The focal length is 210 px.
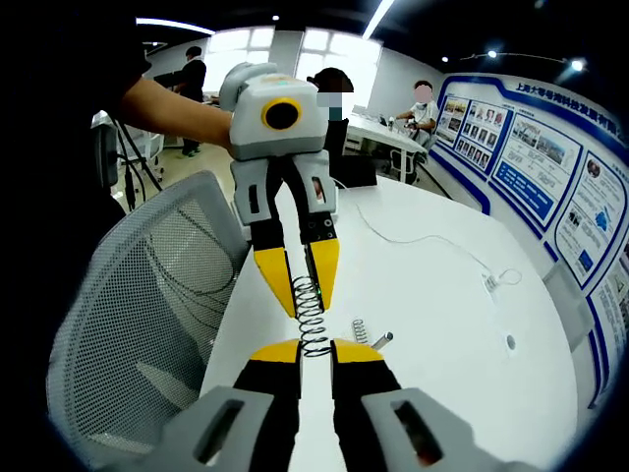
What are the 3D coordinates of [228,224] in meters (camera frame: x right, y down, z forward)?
(-0.154, -0.033, 0.332)

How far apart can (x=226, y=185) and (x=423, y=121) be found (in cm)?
255.9

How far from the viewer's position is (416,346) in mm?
274

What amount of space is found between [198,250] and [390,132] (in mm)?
2643

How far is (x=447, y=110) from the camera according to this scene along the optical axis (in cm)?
288.3

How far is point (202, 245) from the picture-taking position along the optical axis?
292 mm

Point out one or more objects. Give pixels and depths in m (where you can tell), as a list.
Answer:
- spring (311, 315)
- small metal pin (381, 340): 0.230 m

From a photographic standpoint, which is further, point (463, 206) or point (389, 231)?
point (463, 206)

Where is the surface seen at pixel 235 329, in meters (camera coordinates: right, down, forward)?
(-0.113, 0.118, 0.251)

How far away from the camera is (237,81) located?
11.1cm

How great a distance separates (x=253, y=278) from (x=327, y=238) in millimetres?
214

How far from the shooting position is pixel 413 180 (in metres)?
2.503

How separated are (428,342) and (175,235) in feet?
1.385

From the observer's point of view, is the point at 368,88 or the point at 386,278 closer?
the point at 386,278

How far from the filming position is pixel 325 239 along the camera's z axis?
0.149 meters

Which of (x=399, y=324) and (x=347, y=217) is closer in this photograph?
(x=399, y=324)

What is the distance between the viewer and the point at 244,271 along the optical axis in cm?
32.7

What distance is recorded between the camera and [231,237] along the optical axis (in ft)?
1.128
